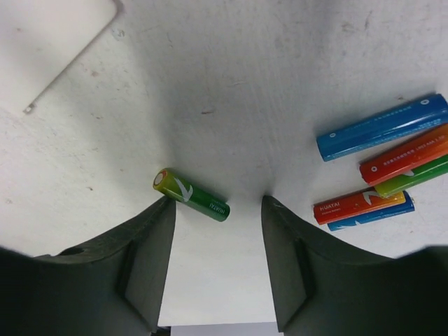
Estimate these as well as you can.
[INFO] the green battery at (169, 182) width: 1 centimetre
